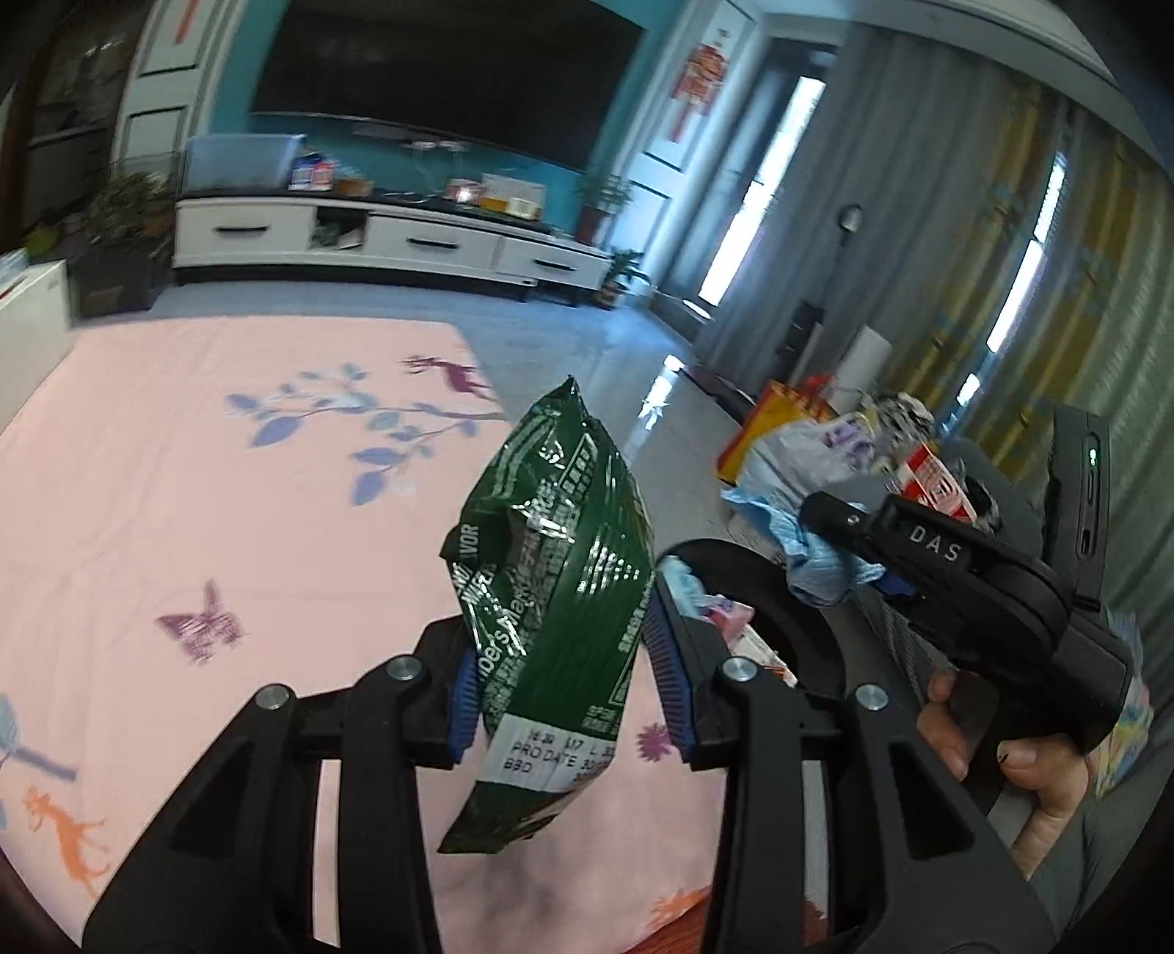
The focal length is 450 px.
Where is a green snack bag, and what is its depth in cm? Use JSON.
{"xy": [548, 551], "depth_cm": 9.1}
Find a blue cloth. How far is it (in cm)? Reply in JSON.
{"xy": [821, 574], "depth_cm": 17.7}
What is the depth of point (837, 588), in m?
0.176
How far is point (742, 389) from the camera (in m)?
2.155
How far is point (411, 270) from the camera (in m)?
1.694
